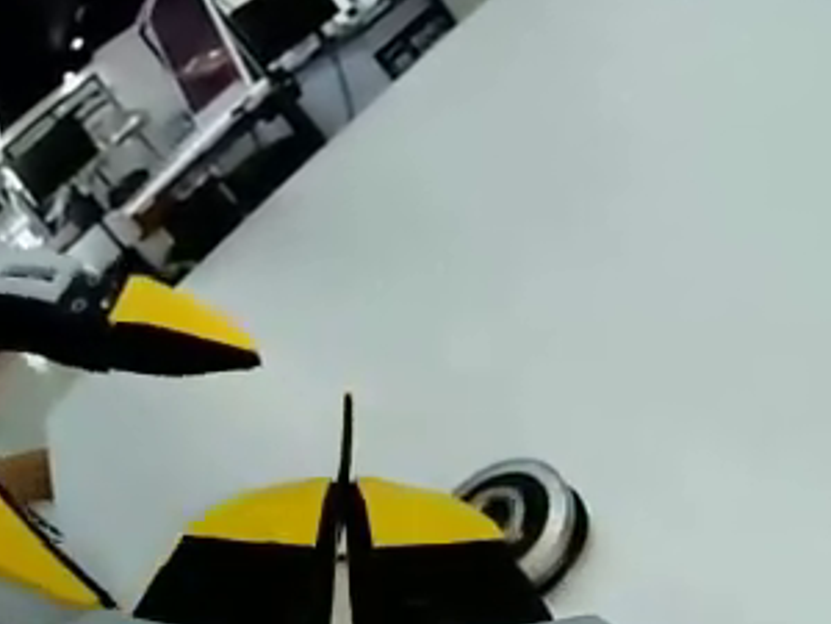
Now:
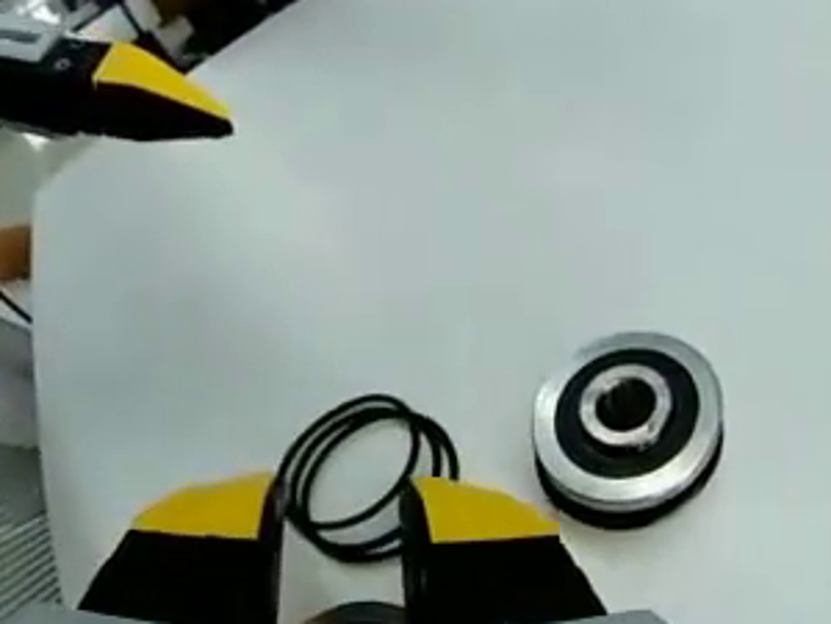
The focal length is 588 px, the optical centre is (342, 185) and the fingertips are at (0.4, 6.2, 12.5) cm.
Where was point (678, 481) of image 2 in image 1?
[539, 563]
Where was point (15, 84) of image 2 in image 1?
[40, 323]
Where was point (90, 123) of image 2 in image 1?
[120, 361]
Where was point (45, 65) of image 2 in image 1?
[63, 305]
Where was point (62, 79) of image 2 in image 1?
[82, 319]
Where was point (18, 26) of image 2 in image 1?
[33, 262]
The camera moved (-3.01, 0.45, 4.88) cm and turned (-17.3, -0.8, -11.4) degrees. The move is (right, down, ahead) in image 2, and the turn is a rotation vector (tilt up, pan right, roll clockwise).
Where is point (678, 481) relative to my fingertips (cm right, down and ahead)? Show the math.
In image 1: (539, 563)
Lens distortion: too large to triangulate
Estimated depth ≈ 8.9 cm
Right of the camera ≈ 6.4 cm
Down from the camera ≈ 5.7 cm
From the fingertips = (right, down, depth) − fingertips = (6.4, 5.7, 8.9) − (0.4, 6.2, 12.5) = (6.0, -0.5, -3.6) cm
Would closing now pinch that exact spot? no
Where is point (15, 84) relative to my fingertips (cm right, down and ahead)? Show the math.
In image 1: (40, 323)
Lens distortion: too large to triangulate
Estimated depth ≈ 17.0 cm
Right of the camera ≈ -10.8 cm
Down from the camera ≈ -3.3 cm
From the fingertips = (right, down, depth) − fingertips = (-10.8, -3.3, 17.0) − (0.4, 6.2, 12.5) = (-11.2, -9.5, 4.5) cm
Would closing now pinch that exact spot? no
